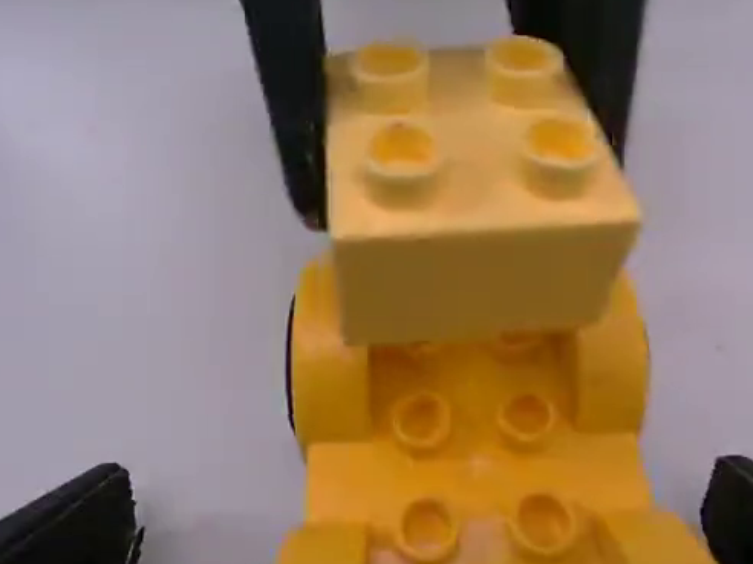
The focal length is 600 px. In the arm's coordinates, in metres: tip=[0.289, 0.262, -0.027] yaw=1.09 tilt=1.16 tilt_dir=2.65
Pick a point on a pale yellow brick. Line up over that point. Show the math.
Pale yellow brick: at (470, 190)
Where the gripper would land: (422, 494)
Offset right in the image ≈ 0.004 m
Offset up in the image ≈ 0.013 m
Image right, in the arm's axes = (cos(yaw), sin(yaw)) = (cos(1.09), sin(1.09)) = (0.462, 0.887)
Image up, in the arm's axes = (-sin(yaw), cos(yaw)) = (-0.887, 0.462)
Move = offset right × image right + offset up × image up = 0.004 × (0.462, 0.887) + 0.013 × (-0.887, 0.462) = (-0.010, 0.010) m
Goal = tip + move = (0.289, 0.262) + (-0.010, 0.010) = (0.279, 0.272) m
Length of the move = √((-0.010)² + 0.010²) = 0.014 m
Already lined up (within 0.02 m)? 0.014 < 0.02, so yes
